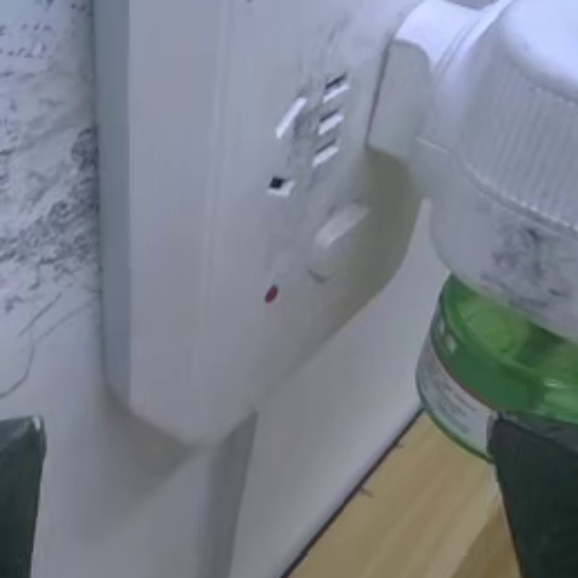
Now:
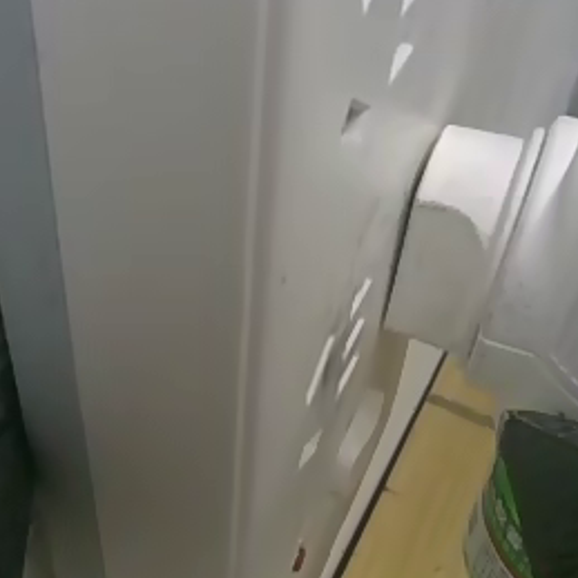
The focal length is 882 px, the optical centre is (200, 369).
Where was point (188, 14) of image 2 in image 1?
out of view
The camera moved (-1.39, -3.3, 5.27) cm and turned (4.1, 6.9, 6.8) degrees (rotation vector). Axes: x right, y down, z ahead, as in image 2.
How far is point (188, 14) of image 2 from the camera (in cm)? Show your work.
In image 1: out of view, so can't triangulate
Depth ≈ 5.7 cm
